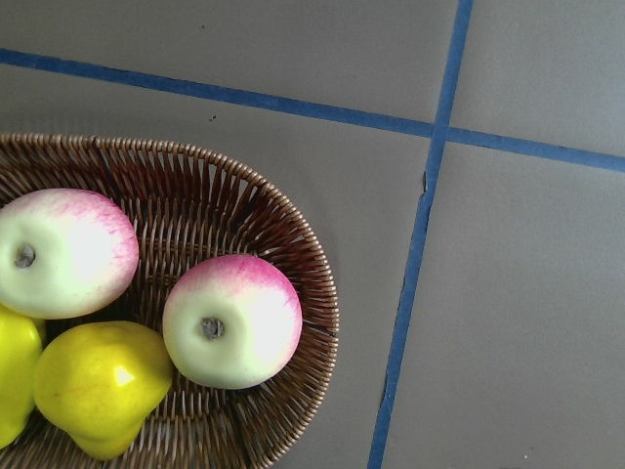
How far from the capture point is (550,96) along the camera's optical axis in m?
0.316

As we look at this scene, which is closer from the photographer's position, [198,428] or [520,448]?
[198,428]

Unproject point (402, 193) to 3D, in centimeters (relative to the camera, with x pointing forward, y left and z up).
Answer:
(32.1, -6.3, 2.8)

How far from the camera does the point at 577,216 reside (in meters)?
0.324

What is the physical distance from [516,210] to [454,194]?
4.6cm

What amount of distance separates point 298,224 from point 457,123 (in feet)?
0.450

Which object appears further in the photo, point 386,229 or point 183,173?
point 386,229

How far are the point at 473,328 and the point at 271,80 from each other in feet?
0.751

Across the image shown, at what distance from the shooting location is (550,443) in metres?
0.338

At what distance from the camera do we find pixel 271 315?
252mm

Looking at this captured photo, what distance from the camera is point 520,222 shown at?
32.4 centimetres

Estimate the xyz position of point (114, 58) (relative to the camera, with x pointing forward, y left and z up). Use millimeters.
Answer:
(313, 138, 121)

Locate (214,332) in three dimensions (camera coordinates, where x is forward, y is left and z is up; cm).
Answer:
(24.6, 5.4, -5.4)

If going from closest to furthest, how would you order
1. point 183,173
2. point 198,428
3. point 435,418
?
point 183,173
point 198,428
point 435,418

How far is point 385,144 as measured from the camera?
31.8cm

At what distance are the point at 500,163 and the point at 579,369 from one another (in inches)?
6.47

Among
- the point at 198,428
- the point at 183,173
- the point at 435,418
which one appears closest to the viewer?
the point at 183,173

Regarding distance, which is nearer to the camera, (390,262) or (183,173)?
(183,173)

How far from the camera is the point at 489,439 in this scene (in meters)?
0.337

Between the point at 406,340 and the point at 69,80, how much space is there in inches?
11.89

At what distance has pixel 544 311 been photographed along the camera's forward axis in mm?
329

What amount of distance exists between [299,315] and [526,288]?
172 mm

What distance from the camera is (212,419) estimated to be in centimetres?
31.8
